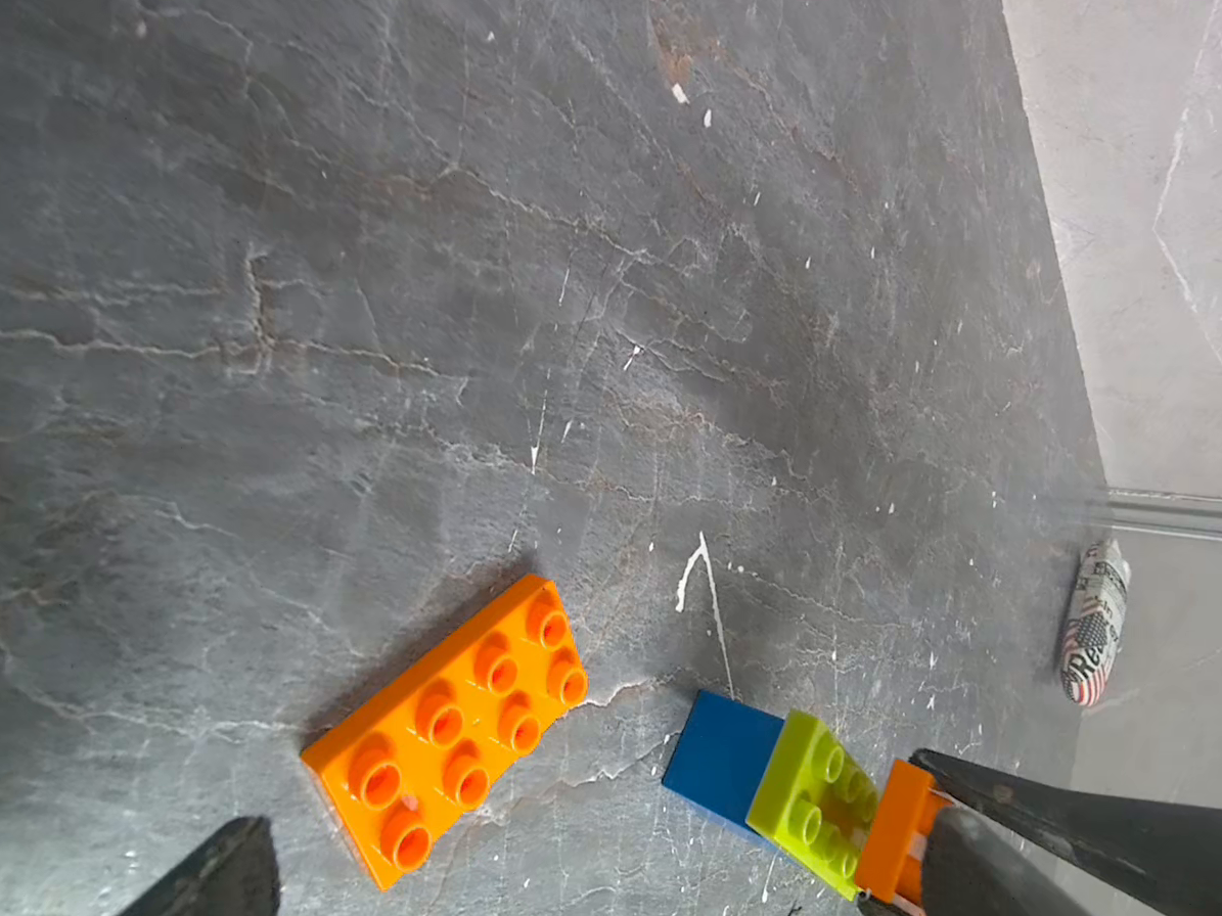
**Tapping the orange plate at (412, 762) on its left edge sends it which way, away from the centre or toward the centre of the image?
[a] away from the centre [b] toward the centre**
b

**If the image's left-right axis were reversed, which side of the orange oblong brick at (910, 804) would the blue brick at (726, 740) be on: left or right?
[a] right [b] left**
a

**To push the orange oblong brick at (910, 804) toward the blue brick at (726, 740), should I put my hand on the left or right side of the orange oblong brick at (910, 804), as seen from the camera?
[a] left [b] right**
b

